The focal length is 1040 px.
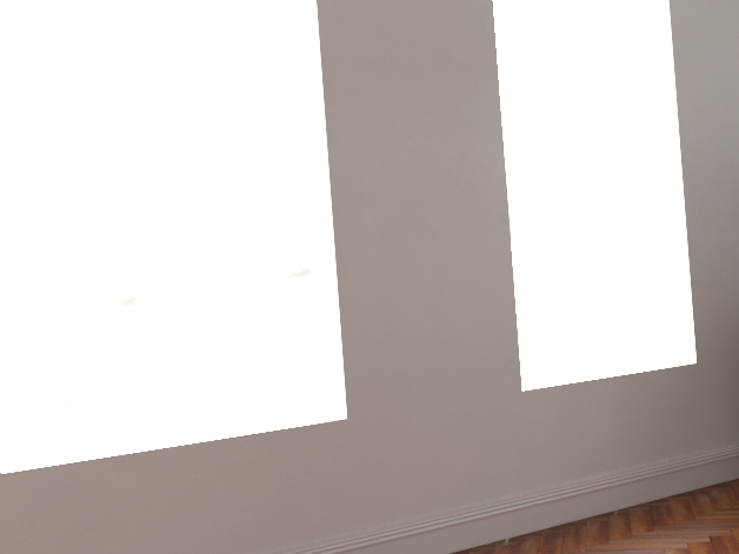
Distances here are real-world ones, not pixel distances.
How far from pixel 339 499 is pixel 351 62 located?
2.45 m

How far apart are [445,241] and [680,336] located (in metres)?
2.28

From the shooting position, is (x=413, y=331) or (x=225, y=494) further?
(x=413, y=331)

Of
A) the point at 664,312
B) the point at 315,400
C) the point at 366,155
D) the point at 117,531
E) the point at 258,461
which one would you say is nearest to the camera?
the point at 117,531

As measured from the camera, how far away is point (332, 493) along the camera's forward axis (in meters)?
5.74

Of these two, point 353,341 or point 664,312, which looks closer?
point 353,341

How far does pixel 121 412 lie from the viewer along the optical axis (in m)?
19.2

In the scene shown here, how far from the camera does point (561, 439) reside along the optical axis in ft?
21.8

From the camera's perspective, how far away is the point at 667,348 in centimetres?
759

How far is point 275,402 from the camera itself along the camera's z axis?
18.8 meters

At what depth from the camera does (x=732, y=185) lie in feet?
25.2

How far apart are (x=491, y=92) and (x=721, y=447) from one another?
315 cm

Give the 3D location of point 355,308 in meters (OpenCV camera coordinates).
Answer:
(-0.07, 0.18, 5.88)

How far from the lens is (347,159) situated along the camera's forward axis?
589 cm

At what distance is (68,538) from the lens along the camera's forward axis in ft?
16.3

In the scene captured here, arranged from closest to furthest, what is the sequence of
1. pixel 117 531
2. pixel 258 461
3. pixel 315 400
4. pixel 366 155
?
pixel 117 531
pixel 258 461
pixel 366 155
pixel 315 400

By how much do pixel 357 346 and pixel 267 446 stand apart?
0.76m

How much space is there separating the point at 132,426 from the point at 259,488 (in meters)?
11.9

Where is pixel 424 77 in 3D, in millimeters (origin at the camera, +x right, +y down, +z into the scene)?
(327, -1191, 6198)

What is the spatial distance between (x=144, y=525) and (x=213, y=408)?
13.6 m

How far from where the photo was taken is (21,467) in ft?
16.3

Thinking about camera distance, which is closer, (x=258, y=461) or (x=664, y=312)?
(x=258, y=461)

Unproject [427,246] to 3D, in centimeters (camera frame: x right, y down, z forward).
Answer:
(35, -18, 616)
